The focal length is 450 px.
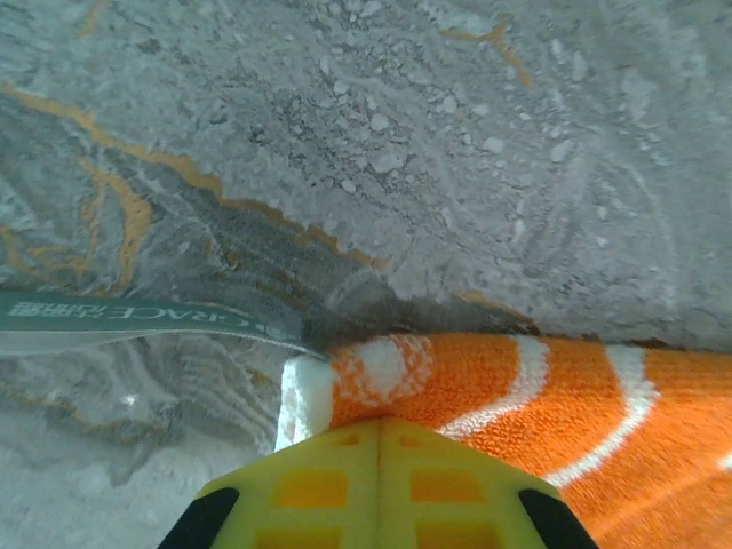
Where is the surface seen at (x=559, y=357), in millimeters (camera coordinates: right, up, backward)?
(43, -19, -101)

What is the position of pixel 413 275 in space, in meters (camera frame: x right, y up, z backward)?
(0.009, 0.000, -0.096)

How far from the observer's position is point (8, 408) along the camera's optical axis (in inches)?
3.33

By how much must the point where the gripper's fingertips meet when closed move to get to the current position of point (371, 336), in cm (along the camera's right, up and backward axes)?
(-0.1, 2.2, -0.4)

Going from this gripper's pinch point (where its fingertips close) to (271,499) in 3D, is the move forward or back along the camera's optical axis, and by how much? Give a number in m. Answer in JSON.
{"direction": "back", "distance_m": 0.031}

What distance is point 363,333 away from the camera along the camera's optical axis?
0.317ft

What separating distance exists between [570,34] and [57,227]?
0.10 meters

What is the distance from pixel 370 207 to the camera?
0.295ft

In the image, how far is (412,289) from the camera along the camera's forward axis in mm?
96

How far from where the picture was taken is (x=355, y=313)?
0.10 m

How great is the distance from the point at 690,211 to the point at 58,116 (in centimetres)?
13.4

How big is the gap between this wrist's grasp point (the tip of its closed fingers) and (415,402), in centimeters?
1.2

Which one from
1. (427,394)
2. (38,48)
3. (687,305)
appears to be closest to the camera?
(38,48)

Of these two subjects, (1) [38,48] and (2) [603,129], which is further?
(2) [603,129]

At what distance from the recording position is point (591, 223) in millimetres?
102

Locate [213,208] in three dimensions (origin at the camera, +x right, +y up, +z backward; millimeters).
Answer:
(-30, 12, -84)

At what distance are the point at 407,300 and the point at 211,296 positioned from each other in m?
0.04

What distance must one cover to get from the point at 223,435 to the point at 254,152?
0.194ft

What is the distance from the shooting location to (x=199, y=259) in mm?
85

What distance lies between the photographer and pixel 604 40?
92 mm

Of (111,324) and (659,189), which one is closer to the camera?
(111,324)

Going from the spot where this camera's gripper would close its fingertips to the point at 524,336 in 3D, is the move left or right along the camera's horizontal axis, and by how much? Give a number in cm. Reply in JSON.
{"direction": "right", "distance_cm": 3.4}

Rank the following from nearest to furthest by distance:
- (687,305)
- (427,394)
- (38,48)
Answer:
(38,48) < (427,394) < (687,305)

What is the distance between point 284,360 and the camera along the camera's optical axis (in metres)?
0.09

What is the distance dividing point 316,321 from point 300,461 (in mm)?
29
